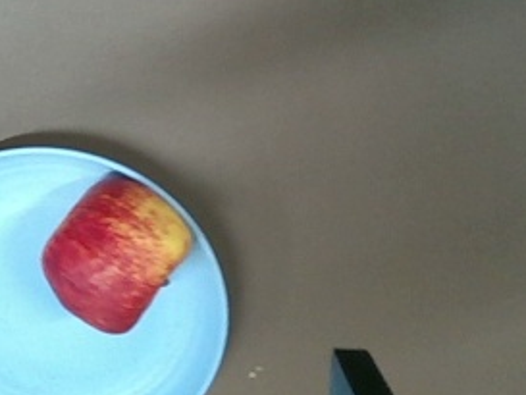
nearer of the apple and the light blue plate - The apple.
the apple width across - 5.7 centimetres.
